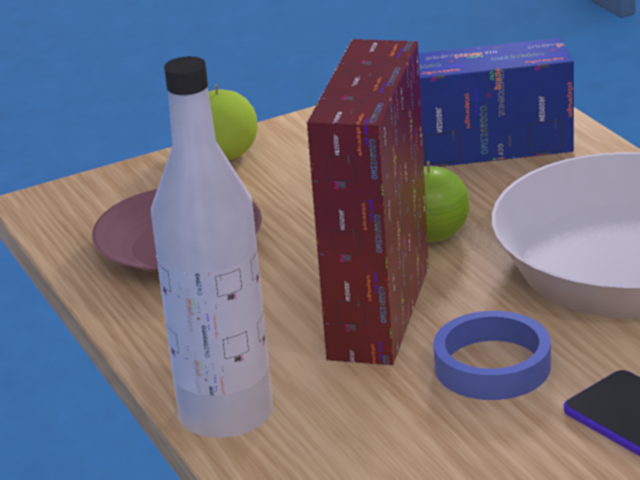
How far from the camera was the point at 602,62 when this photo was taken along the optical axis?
12.367 feet

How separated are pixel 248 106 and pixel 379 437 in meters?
0.51

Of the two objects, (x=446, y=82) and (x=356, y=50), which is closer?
(x=356, y=50)

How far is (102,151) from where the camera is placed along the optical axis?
11.725 feet

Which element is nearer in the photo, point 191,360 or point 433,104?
point 191,360

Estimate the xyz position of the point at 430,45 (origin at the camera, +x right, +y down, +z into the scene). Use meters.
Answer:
(0.240, -0.422, 3.907)

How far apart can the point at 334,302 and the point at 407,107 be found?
6.68 inches

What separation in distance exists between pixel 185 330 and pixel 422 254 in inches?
11.36

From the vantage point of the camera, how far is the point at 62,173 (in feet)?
11.49

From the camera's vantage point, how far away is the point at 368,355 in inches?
57.96

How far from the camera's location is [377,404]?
1.43 m

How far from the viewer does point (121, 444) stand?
8.904 feet

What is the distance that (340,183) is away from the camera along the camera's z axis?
1396mm

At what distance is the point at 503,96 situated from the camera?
1.74 m

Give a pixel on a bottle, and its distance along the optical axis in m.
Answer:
[209,270], 1.327 m

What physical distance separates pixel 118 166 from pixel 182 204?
1.707 ft

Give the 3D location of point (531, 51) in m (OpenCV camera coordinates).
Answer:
(0.206, -0.184, 1.752)
